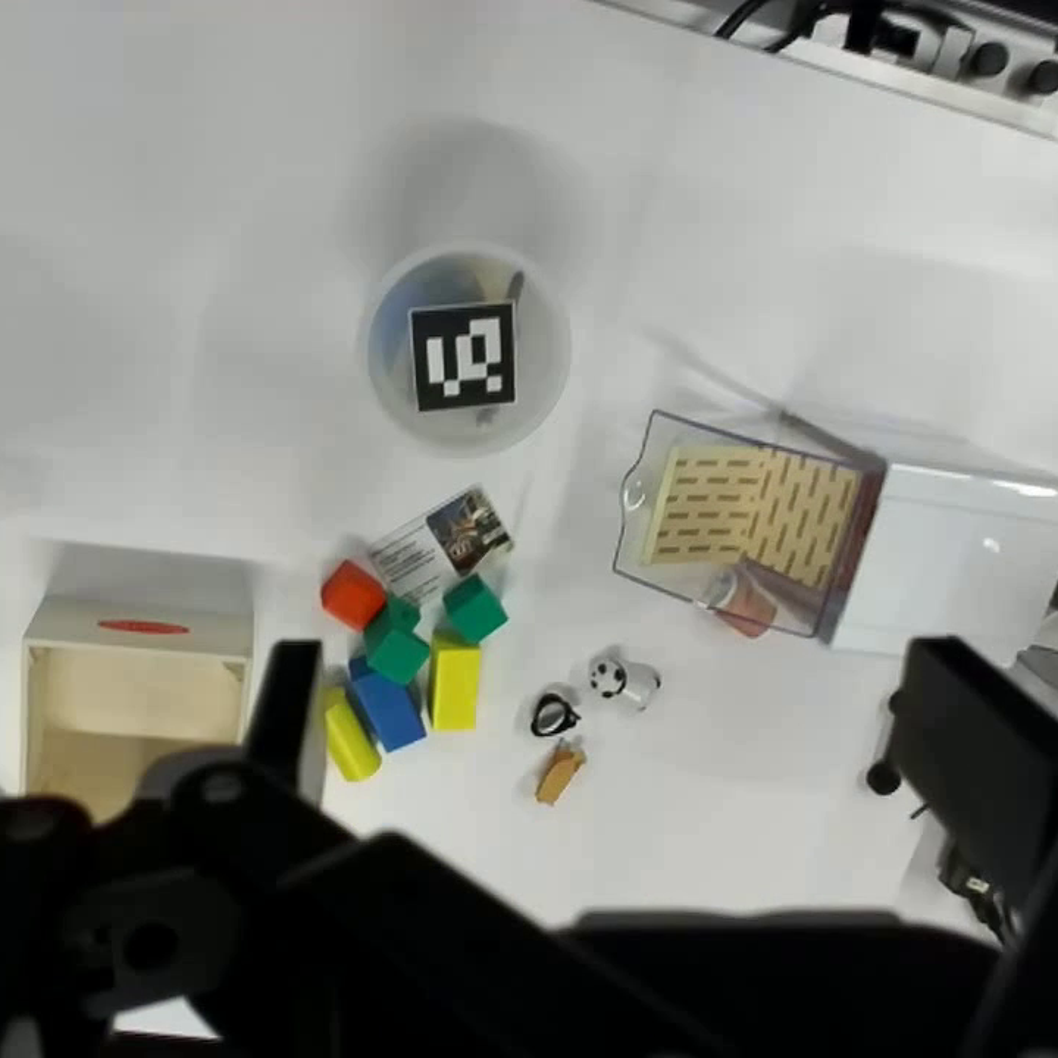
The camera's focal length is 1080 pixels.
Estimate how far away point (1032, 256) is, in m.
0.68
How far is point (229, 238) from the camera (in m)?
0.61
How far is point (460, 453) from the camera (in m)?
0.60
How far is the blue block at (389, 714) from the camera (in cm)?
71.6
